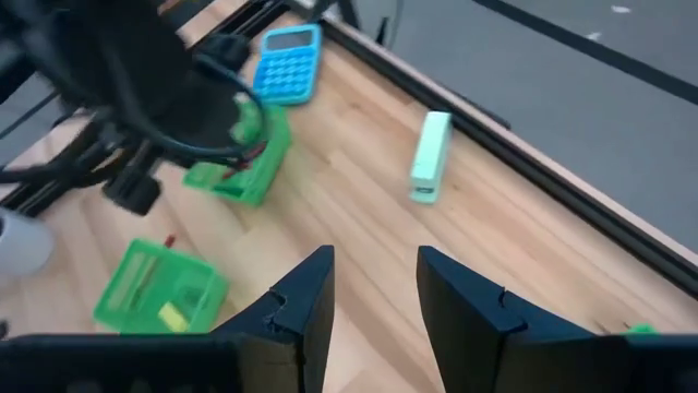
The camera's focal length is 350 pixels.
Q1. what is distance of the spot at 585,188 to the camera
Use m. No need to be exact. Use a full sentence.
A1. From the lens, the spot at 585,188 is about 0.40 m away.

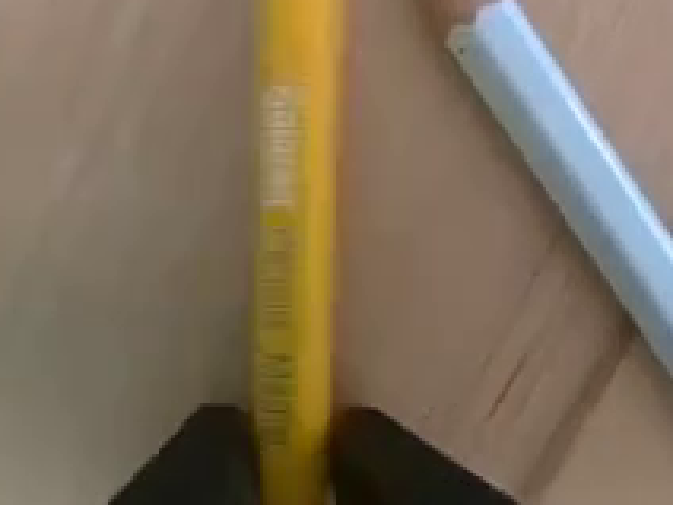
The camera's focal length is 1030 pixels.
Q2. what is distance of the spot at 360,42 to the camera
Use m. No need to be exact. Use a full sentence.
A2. From the lens, the spot at 360,42 is about 0.10 m away.

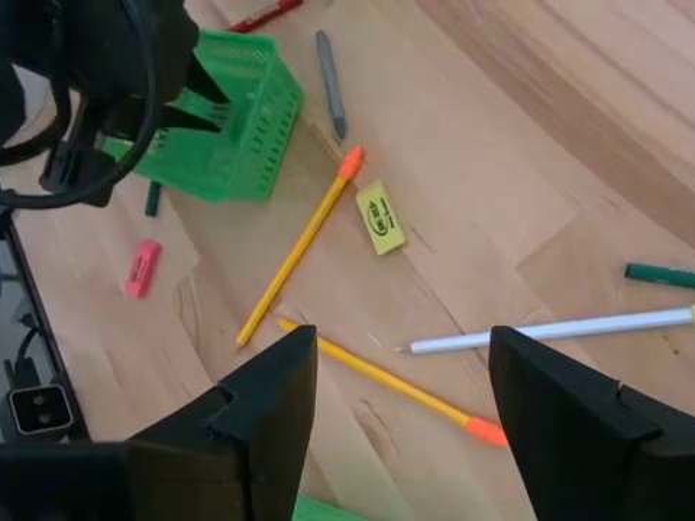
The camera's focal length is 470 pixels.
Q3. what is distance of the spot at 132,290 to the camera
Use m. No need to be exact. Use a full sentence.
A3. From the lens, the spot at 132,290 is about 0.42 m away.

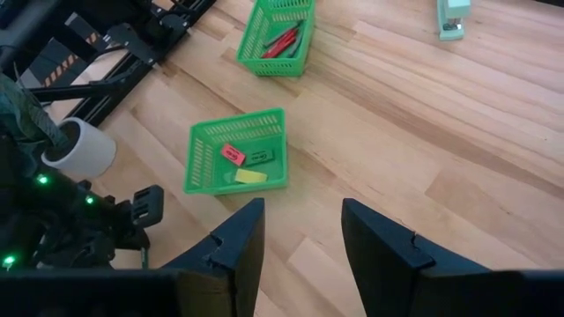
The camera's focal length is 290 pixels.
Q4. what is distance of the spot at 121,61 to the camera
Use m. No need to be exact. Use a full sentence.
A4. From the lens, the spot at 121,61 is about 0.63 m away.

